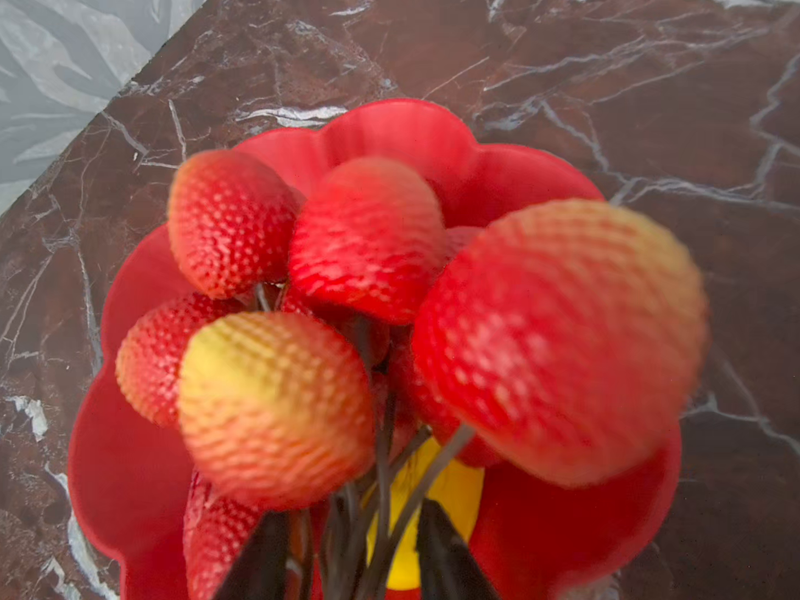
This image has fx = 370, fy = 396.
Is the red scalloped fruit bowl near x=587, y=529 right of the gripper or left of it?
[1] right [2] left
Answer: 1
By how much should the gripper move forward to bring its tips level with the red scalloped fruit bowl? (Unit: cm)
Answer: 1.1 cm.
